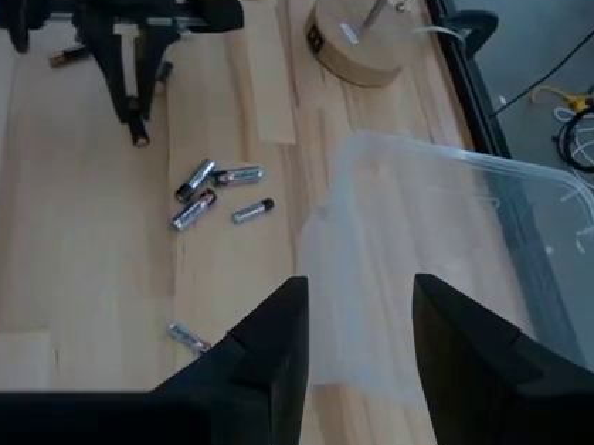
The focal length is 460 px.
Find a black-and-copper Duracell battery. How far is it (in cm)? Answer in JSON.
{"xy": [193, 210], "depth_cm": 42.0}
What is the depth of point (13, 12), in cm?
31.3
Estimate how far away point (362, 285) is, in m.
0.462
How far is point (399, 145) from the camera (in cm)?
35.1
